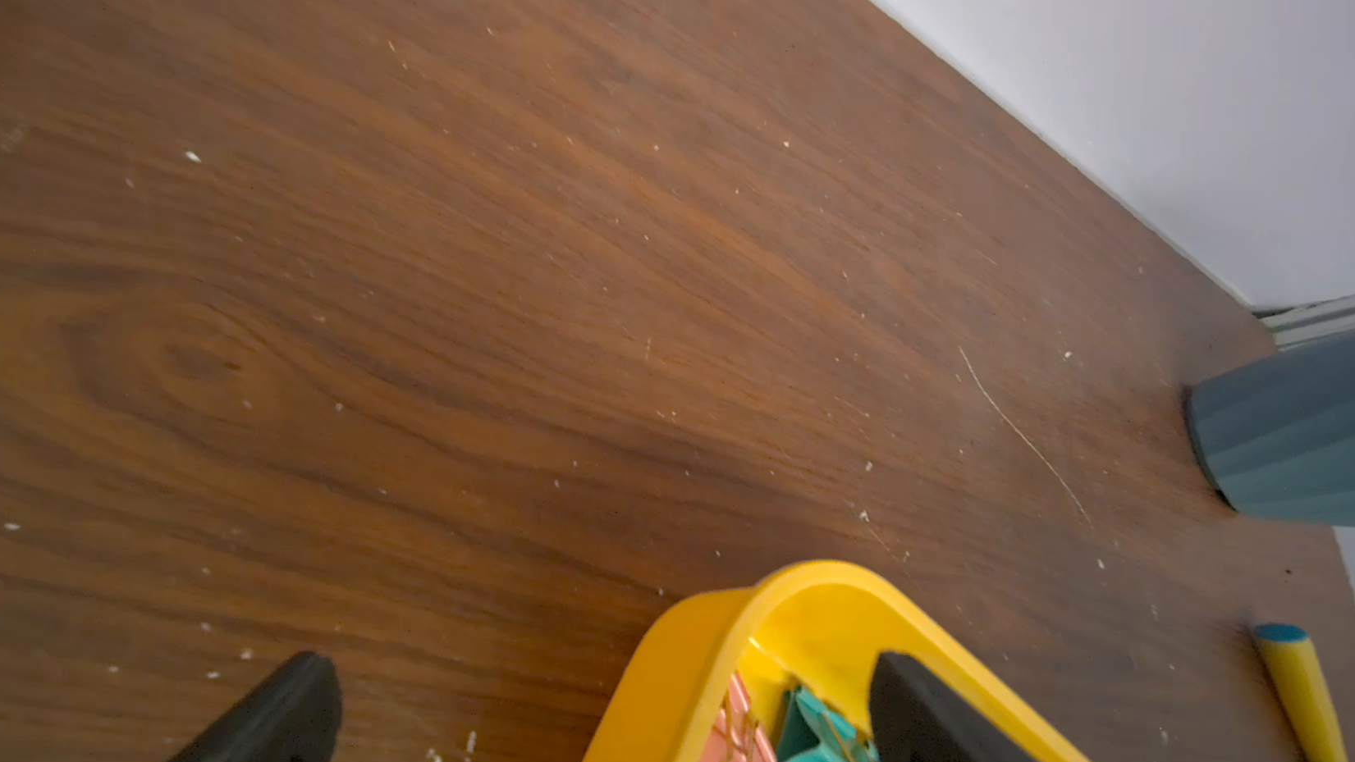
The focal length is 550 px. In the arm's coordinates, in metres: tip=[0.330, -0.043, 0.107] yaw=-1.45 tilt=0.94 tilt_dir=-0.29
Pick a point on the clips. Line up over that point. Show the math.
Clips: pixel (823, 748)
Spot straight below the gripper: (452, 624)
Error right in the picture ~ 0.137 m
Error up in the picture ~ -0.043 m
Picture right, in the arm's axes = (cos(yaw), sin(yaw)) = (cos(-1.45), sin(-1.45)) = (0.121, -0.993)
Picture up, in the arm's axes = (-sin(yaw), cos(yaw)) = (0.993, 0.121)
Move = error right * picture right + error up * picture up = 0.137 * (0.121, -0.993) + (-0.043) * (0.993, 0.121) = (-0.026, -0.141) m
Goal = tip + move = (0.330, -0.043) + (-0.026, -0.141) = (0.304, -0.184) m
Distance to move = sqrt((-0.026)**2 + (-0.141)**2) = 0.143 m
Lined up already (within 0.02 m)? 0.143 >= 0.02, so no
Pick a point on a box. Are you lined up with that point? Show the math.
Box: pixel (814, 588)
Spot straight below the gripper: (452, 624)
Error right in the picture ~ 0.096 m
Error up in the picture ~ 0.010 m
Picture right, in the arm's axes = (cos(yaw), sin(yaw)) = (cos(-1.45), sin(-1.45)) = (0.121, -0.993)
Picture up, in the arm's axes = (-sin(yaw), cos(yaw)) = (0.993, 0.121)
Move = error right * picture right + error up * picture up = 0.096 * (0.121, -0.993) + 0.010 * (0.993, 0.121) = (0.022, -0.094) m
Goal = tip + move = (0.330, -0.043) + (0.022, -0.094) = (0.352, -0.137) m
Distance to move = sqrt(0.022**2 + (-0.094)**2) = 0.097 m
Lined up (within 0.02 m)? 0.097 >= 0.02, so no
